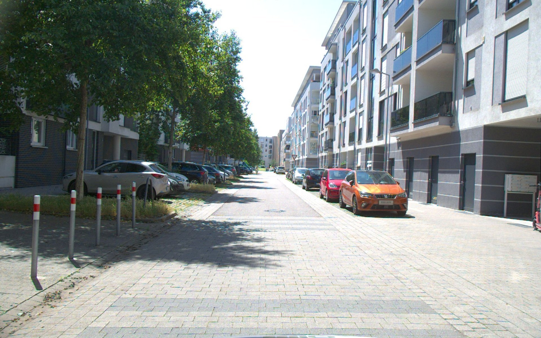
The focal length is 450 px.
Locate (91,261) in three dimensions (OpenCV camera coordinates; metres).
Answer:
(-2.89, 1.43, 7.17)

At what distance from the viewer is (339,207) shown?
18.0 meters

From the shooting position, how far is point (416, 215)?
15155 millimetres

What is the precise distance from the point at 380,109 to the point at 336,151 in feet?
58.1

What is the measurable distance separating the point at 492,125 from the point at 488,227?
5.04 metres

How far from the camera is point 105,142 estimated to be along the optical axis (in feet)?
109

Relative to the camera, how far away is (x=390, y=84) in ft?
93.3

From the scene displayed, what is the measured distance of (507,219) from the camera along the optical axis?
14.5 m

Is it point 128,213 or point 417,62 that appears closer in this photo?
point 128,213

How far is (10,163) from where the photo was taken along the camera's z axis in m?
18.9

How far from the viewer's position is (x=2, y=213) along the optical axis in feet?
37.3

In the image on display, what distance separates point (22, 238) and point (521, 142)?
15.6 m

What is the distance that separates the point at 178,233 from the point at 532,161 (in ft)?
42.1

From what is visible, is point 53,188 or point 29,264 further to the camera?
point 53,188

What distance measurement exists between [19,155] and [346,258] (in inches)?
659

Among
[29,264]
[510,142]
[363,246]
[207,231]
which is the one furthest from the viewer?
[510,142]

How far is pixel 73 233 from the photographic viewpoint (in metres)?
9.53

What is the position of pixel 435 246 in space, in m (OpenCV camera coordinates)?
(3.20, 1.52, 9.10)

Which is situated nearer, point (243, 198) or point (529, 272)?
point (529, 272)

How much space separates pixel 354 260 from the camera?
24.9 feet

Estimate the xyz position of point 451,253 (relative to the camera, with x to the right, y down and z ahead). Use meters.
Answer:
(3.26, 1.54, 8.40)

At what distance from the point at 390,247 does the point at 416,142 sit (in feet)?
50.0

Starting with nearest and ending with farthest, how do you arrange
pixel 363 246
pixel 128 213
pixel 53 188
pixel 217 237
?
pixel 363 246 → pixel 217 237 → pixel 128 213 → pixel 53 188
